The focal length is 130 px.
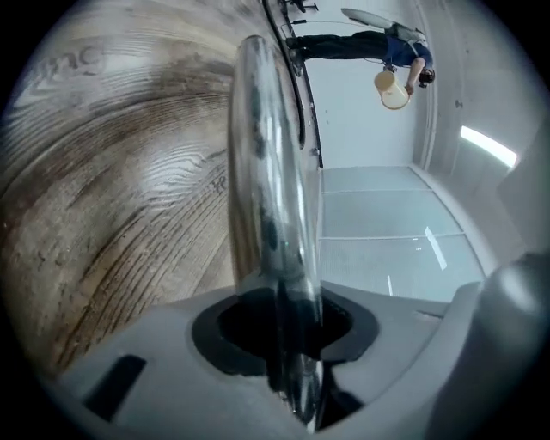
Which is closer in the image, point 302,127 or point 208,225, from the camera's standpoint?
point 208,225

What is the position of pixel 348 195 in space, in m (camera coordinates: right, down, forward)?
(1.257, -0.463, 2.210)

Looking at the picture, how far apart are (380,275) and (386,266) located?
132 mm

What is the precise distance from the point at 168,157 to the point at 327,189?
8.967 ft

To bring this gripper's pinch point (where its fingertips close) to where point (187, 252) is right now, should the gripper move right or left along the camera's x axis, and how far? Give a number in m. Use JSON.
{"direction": "left", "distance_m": 0.113}

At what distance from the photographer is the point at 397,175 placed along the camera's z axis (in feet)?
7.172

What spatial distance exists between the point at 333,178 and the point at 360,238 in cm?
175.1

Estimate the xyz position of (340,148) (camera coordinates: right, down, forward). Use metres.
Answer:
(1.467, -1.751, 2.744)

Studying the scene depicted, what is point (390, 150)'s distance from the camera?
2372mm

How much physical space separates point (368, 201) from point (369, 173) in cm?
110.9

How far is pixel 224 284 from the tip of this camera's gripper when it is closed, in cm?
12.4

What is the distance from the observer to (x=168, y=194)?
0.352 feet

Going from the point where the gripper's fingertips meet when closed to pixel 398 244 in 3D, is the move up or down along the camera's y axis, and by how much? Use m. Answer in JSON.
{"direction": "down", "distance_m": 0.241}

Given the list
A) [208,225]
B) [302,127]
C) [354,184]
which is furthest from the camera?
[354,184]

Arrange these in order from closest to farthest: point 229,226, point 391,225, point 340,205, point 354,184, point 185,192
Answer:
point 185,192 → point 229,226 → point 391,225 → point 340,205 → point 354,184

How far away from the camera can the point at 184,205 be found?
0.412 ft

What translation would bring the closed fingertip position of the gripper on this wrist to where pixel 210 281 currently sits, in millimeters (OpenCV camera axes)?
(-102, 29, 45)

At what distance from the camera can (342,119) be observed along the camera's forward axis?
227.8cm

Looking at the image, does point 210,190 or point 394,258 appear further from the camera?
point 394,258

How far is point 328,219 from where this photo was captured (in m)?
1.945

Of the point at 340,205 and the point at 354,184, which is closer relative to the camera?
the point at 340,205

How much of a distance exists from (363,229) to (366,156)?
2226 mm

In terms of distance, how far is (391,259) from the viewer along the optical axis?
119.1 centimetres

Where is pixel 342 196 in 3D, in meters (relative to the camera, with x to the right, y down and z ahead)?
(1.146, -0.447, 2.236)

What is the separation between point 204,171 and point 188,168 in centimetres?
2.3

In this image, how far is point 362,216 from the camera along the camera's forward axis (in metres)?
1.766

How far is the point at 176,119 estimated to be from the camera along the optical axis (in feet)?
0.333
